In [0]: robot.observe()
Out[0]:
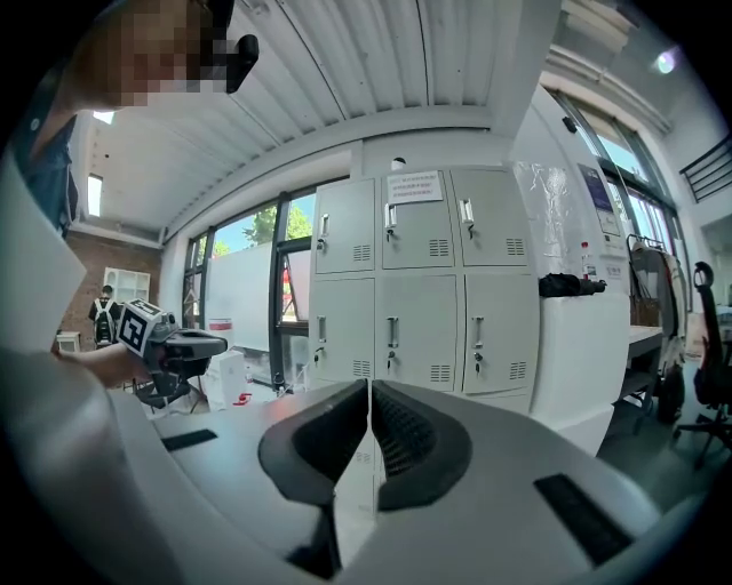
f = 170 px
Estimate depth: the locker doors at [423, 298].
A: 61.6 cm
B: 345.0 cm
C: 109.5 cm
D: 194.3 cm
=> A
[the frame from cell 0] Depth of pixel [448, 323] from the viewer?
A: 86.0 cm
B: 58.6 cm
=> B
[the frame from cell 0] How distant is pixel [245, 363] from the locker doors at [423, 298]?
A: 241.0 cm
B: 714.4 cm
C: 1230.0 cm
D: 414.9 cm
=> A
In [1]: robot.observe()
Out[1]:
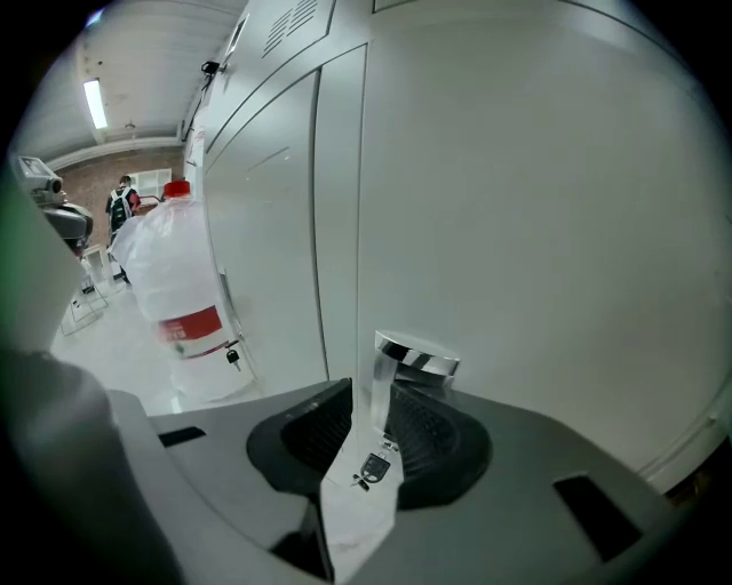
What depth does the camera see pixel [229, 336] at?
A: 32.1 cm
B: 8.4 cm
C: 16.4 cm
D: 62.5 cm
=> A
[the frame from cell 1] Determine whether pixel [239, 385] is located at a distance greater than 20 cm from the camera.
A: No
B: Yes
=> B
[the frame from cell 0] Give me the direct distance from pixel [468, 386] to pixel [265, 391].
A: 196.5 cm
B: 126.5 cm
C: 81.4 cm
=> A
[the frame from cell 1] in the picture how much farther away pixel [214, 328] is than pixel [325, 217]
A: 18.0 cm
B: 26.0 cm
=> A
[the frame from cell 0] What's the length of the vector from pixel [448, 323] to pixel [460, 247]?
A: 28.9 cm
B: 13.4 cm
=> A
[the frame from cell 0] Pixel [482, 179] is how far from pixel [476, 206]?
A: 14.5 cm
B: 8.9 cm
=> A
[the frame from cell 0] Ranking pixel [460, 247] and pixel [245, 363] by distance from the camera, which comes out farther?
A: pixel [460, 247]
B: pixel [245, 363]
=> B
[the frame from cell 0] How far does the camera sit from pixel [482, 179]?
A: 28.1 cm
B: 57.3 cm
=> B
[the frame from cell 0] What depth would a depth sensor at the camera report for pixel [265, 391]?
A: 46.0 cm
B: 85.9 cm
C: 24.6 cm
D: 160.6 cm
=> D
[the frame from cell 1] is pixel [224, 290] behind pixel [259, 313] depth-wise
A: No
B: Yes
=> B
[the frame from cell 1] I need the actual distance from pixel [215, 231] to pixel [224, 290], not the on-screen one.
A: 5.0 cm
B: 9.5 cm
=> B
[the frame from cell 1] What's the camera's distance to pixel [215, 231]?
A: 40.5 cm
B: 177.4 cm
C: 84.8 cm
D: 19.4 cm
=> D
